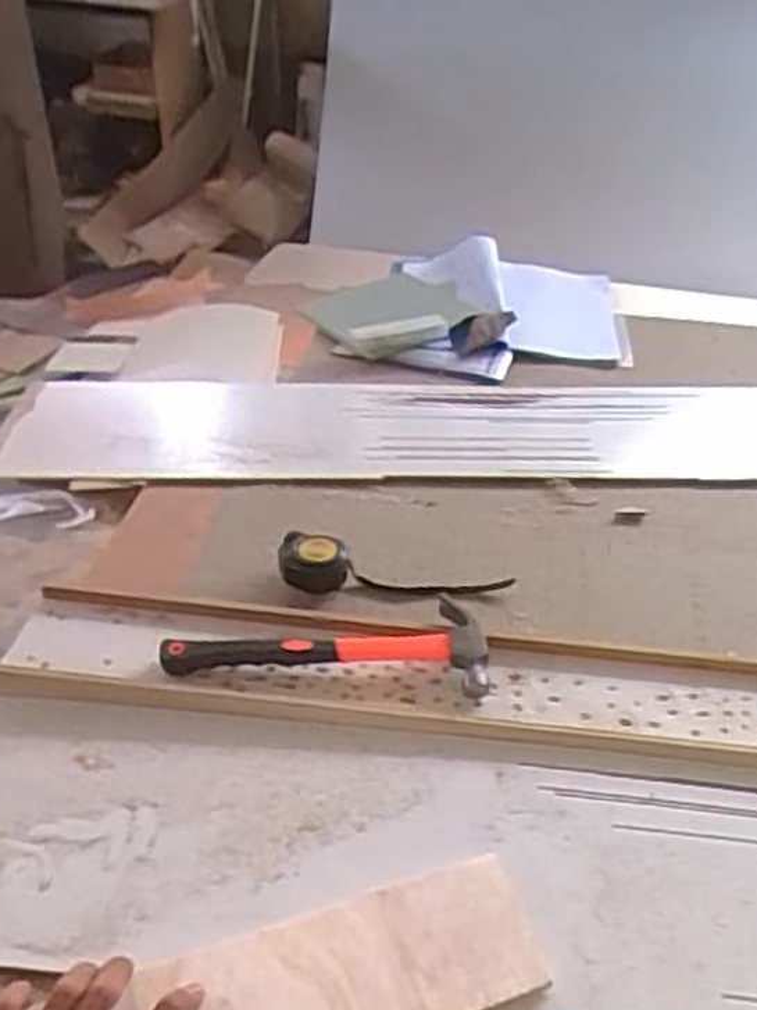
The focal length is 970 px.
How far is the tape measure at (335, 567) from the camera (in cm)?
91.6
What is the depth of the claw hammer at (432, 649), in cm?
82.4
